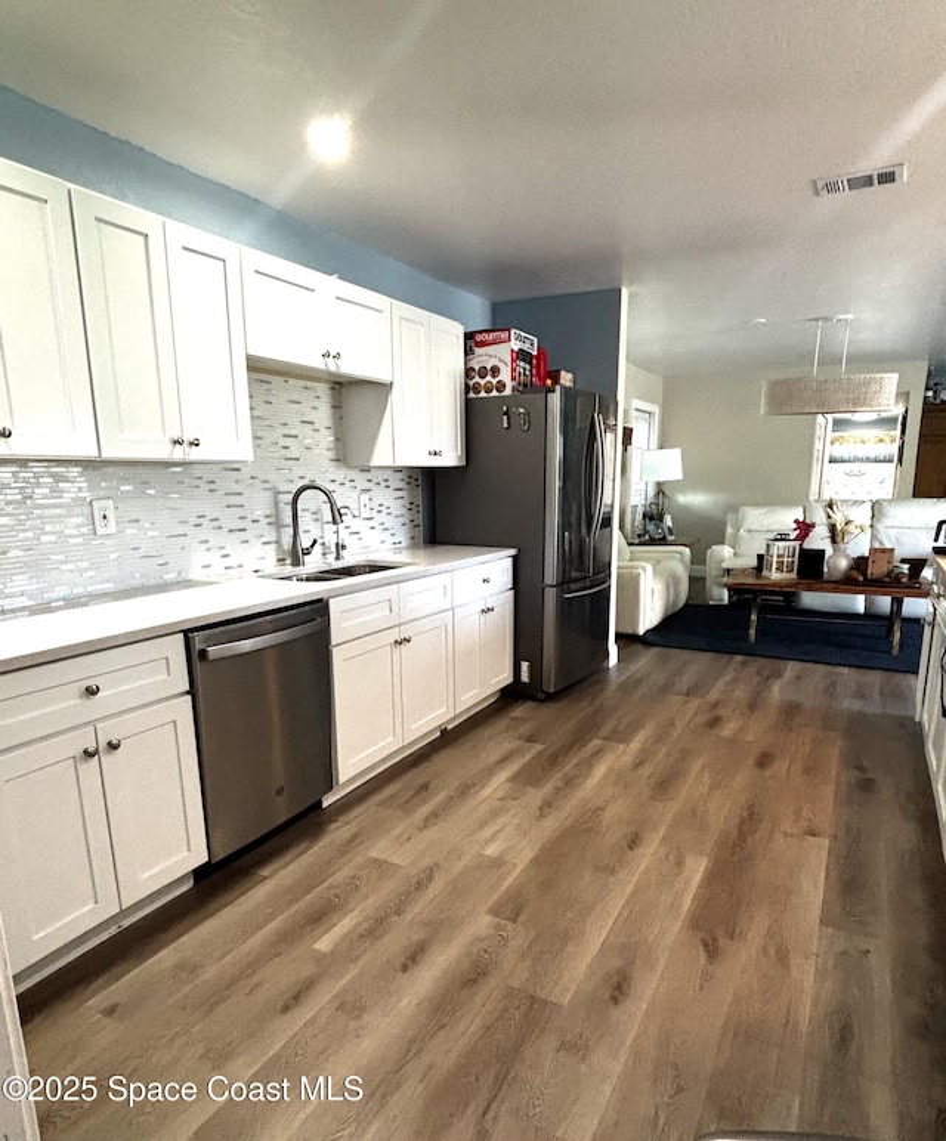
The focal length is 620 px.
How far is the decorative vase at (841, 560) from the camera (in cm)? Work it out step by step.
Opposite edges: (838, 543), (838, 580)
True span ≈ 26.0 cm
Apparent span = 580 - 543 = 37 px
Depth = focal length * true span / apparent span = 620 * 26.0 / 37 = 435.7 cm
